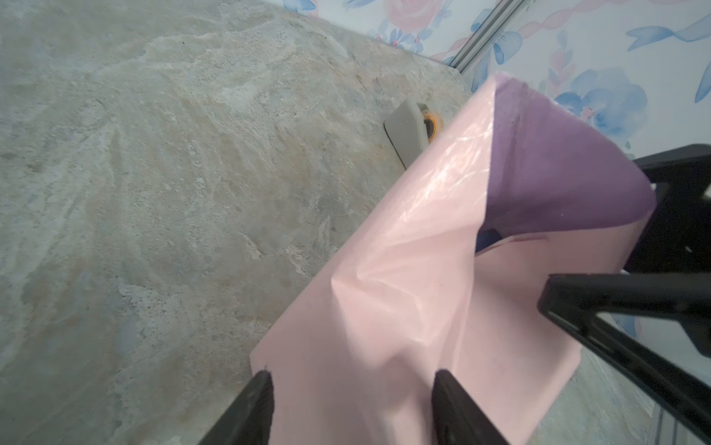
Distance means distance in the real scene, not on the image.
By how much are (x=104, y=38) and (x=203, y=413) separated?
292 millimetres

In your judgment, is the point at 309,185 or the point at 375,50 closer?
the point at 309,185

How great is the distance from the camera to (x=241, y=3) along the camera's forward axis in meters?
0.36

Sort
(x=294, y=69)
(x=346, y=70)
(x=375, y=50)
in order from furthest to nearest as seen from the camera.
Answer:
(x=375, y=50) > (x=346, y=70) > (x=294, y=69)

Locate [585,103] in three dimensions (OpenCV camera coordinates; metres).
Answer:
(0.460, -0.222, 0.564)

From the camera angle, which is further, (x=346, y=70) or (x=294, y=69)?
(x=346, y=70)

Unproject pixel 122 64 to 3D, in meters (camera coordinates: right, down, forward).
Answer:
(-0.197, -0.125, 0.241)

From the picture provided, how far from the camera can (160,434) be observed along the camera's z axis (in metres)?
0.16

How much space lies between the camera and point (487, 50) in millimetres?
689

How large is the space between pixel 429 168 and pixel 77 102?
0.27m

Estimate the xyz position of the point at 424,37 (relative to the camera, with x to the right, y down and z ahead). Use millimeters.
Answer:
(152, -380, 623)

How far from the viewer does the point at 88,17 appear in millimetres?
244

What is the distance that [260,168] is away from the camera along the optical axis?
26.7 cm

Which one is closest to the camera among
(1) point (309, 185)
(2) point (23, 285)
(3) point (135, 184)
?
(2) point (23, 285)

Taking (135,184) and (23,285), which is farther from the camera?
(135,184)

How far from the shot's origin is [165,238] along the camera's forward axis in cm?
20.0

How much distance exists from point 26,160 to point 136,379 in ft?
0.48

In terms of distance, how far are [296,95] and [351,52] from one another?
0.17 m

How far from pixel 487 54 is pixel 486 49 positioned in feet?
0.04

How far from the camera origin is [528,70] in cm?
63.1

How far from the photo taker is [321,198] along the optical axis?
0.951ft

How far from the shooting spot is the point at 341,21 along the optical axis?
19.81 inches

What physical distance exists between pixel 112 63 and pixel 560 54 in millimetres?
744
